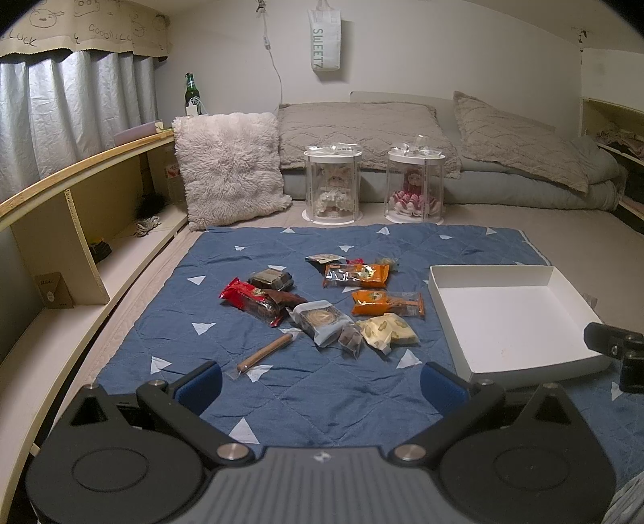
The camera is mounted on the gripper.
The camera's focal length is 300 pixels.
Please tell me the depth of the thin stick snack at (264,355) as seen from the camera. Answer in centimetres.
Approximately 43.7 centimetres.
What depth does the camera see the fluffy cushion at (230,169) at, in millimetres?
Its depth is about 815 millimetres.
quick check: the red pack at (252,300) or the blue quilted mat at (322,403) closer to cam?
Should be the blue quilted mat.
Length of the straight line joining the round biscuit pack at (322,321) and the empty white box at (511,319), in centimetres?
I'd say 36.1 centimetres.
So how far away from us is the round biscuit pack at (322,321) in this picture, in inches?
About 19.3 inches.
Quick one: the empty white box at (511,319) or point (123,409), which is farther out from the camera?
The empty white box at (511,319), it's more distant.
